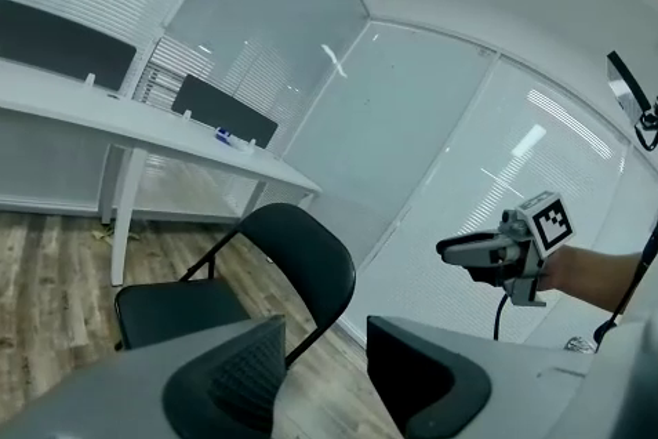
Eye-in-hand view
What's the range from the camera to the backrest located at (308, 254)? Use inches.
23.2 inches
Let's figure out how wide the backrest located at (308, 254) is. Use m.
0.176 meters
